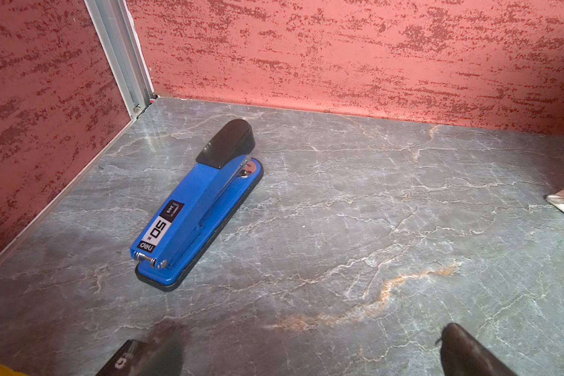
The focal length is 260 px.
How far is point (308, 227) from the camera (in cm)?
25.3
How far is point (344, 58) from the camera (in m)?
0.393
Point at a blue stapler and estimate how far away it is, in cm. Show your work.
Pixel: (200, 205)
Edge pixels: (177, 186), (225, 224)
Span in pixels = sqrt((225 - 177)**2 + (224 - 186)**2) = 61 px
Physical span ~ 5.2 cm
Depth = focal length * physical span / span in pixels = 260 * 5.2 / 61 = 22.2 cm
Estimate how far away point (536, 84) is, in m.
0.399
